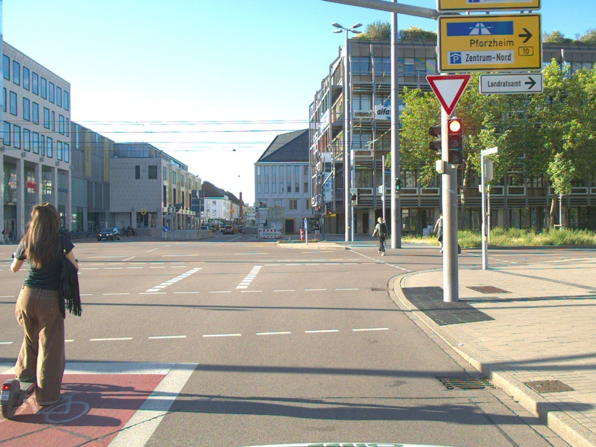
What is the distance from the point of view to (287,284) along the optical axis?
568 inches

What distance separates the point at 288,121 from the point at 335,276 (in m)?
19.3

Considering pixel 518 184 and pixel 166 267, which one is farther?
pixel 518 184

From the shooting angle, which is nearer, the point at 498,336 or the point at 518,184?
the point at 498,336

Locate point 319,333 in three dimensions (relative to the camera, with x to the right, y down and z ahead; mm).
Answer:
(285, 1418, 8129)

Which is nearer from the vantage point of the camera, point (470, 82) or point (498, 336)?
point (498, 336)

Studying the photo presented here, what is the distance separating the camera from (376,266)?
1957 cm

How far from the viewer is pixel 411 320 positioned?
359 inches

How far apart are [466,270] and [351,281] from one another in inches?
172

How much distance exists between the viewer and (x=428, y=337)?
781 cm

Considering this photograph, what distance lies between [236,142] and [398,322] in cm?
2638

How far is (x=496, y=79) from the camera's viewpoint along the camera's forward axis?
1091 centimetres

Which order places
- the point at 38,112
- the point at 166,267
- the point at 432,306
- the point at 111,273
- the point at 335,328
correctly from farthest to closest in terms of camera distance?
the point at 38,112
the point at 166,267
the point at 111,273
the point at 432,306
the point at 335,328

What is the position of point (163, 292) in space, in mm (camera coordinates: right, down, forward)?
(-2840, 1379, 12829)

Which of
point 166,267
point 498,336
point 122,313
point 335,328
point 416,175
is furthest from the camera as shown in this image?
point 416,175

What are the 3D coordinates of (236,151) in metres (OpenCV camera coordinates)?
(-3.77, -4.23, 37.15)

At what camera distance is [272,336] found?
26.2 feet

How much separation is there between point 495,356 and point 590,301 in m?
4.60

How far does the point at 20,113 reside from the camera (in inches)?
2819

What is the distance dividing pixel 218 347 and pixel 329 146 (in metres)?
63.1

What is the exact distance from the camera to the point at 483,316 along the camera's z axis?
9135mm

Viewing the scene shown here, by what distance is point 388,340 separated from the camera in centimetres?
767

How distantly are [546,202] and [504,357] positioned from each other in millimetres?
66081
